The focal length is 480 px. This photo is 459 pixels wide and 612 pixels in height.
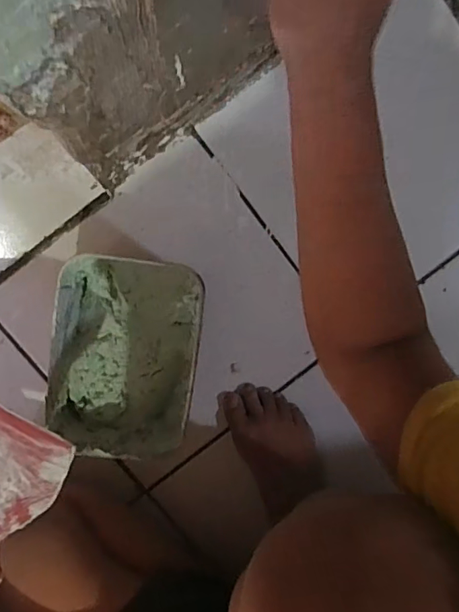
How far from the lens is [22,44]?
0.210 meters

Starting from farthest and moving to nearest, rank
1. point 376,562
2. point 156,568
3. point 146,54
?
point 156,568 > point 146,54 > point 376,562

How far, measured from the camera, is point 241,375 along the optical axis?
1.838 ft

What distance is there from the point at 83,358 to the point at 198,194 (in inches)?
8.58

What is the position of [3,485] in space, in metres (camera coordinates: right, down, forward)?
(-0.182, 0.145, 0.388)

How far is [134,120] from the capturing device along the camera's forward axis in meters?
0.403

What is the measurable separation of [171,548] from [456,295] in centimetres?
43.8

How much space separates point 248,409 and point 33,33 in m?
0.425

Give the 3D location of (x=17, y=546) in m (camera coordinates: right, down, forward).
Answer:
(-0.195, 0.221, 0.442)

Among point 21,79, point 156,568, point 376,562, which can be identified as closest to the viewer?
point 376,562

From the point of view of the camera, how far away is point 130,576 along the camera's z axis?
0.467 metres

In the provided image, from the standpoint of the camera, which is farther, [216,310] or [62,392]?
[216,310]

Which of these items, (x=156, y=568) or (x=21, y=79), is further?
(x=156, y=568)

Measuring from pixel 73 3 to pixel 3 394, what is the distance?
45.3cm

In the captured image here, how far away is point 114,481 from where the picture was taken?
545 millimetres

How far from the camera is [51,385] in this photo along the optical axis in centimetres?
46.5

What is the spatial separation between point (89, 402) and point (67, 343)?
70 millimetres

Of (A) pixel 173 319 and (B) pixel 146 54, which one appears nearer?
(B) pixel 146 54

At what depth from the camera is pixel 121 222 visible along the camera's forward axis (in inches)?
20.86

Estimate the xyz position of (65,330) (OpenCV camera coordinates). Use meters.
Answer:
(-0.165, 0.025, 0.486)

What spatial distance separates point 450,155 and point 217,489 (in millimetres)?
489

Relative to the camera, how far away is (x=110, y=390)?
0.516 meters

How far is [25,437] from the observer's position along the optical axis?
38.3cm
